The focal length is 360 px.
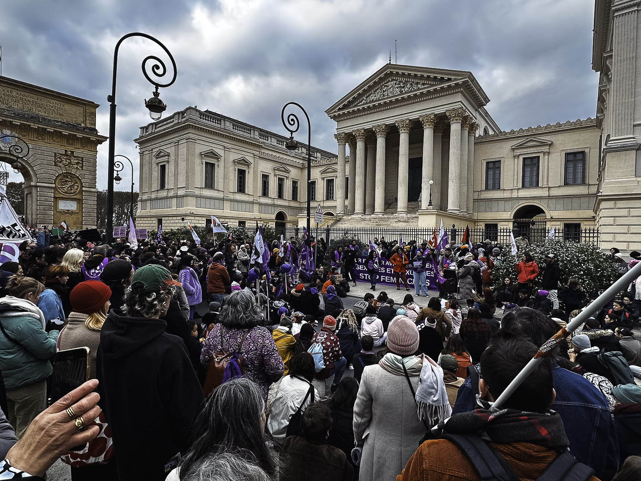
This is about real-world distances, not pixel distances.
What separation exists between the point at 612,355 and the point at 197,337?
4080 mm

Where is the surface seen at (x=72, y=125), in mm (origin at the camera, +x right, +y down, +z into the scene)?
(-20013, -9312, 27889)

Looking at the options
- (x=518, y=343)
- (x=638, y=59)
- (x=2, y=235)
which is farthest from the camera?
(x=638, y=59)

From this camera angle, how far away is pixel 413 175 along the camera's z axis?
37506 millimetres

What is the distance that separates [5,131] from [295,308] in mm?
29405

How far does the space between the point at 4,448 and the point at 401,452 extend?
2395mm

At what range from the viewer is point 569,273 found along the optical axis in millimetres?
11741

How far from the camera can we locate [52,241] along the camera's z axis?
15577 millimetres

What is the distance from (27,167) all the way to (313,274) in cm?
2568

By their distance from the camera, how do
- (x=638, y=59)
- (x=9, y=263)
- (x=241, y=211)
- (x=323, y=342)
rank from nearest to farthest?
(x=323, y=342)
(x=9, y=263)
(x=638, y=59)
(x=241, y=211)

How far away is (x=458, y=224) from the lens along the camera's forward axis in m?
30.0

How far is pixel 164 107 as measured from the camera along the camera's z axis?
8.93 m

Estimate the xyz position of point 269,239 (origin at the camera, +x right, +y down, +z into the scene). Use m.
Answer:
(-4.19, -0.10, 29.11)

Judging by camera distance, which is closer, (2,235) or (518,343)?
(518,343)

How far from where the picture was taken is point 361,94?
1328 inches

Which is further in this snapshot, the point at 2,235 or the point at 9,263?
the point at 2,235

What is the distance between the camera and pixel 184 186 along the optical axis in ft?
121

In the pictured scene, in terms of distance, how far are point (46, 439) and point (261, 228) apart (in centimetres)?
1478

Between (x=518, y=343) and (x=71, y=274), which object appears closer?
(x=518, y=343)

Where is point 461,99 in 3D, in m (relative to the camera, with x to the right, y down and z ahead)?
(11.06, -11.16, 29.59)

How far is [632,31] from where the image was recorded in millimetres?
14982

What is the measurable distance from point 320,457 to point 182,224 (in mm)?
36719

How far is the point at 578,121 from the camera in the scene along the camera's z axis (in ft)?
97.2
